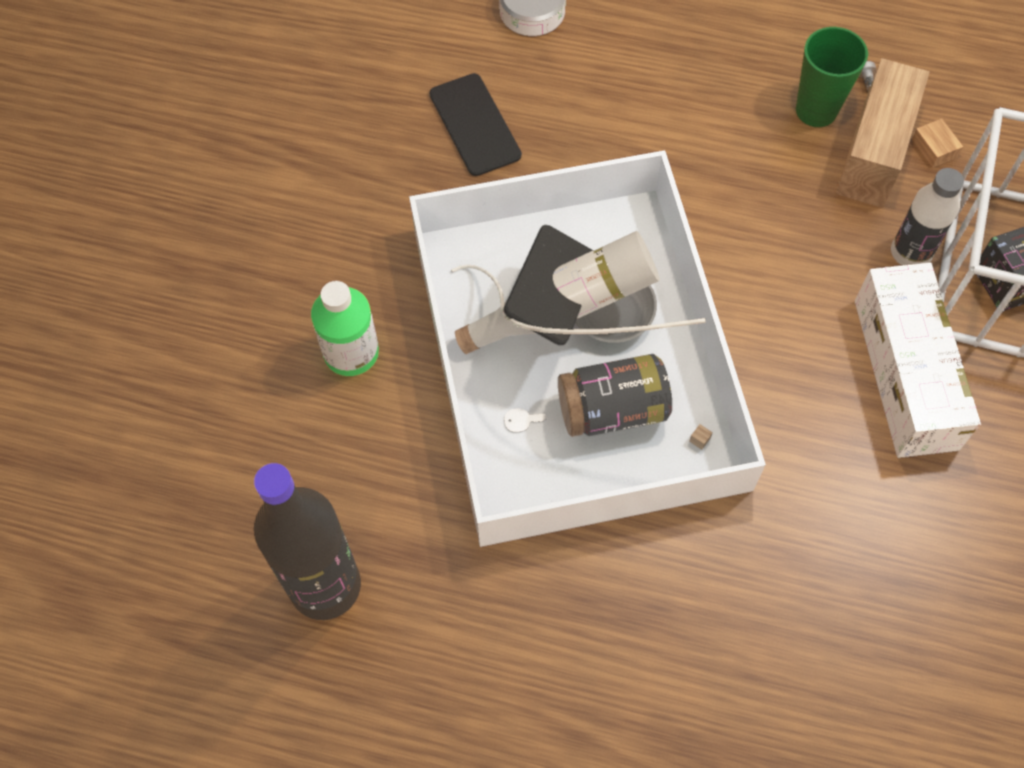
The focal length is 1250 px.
What distance separates the cube located at [700, 436] from the camera? (Unit: m) Answer in a sentence. Its depth is about 1.36m.
The cube located at [700, 436] and the key located at [521, 420]: distance? (Unit: m) Tell me briefly. Somewhere around 0.20m.
Camera-to-key located at [521, 420] range? (Unit: m) Tell me briefly. Around 1.38m.
Does the bolt located at [868, 73] appear closer to the camera than the bottle located at [580, 286] in this picture? True or false? false
How far is the surface at [680, 547] from me, looking through this camera? (Unit: m) Answer in a sentence. That's 1.32m.
What's the depth of the surface at [538, 368] in this frame? (Unit: m) Tell me briefly. Estimated at 1.41m.
